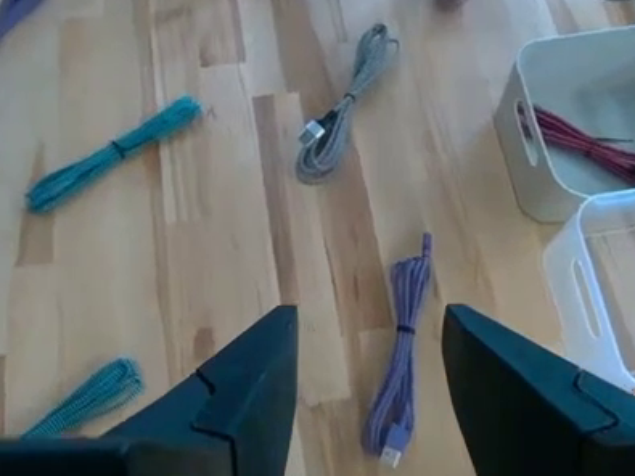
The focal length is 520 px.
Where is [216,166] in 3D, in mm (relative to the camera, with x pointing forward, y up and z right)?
(468, 64, -90)

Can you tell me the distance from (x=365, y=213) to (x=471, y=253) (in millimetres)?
98

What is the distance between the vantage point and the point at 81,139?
474 millimetres

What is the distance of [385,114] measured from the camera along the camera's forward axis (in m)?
0.48

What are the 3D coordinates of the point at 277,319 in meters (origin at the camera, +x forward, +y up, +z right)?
(0.099, -0.015, -0.008)

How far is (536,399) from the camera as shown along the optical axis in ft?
0.22

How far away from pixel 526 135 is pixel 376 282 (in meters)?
0.18

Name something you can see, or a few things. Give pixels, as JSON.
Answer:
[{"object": "purple cable", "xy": [399, 354]}, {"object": "red cable", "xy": [600, 145]}]

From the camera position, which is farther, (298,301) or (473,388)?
(298,301)

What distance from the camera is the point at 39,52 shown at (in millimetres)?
502

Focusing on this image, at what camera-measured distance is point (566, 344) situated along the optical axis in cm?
42.1

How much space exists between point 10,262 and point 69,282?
0.180ft

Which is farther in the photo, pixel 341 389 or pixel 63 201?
pixel 63 201

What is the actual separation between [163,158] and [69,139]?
8.8cm

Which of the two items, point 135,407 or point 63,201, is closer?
point 135,407

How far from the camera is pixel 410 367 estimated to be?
1.330 ft

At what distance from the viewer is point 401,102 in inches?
19.28

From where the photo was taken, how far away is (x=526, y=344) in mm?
83
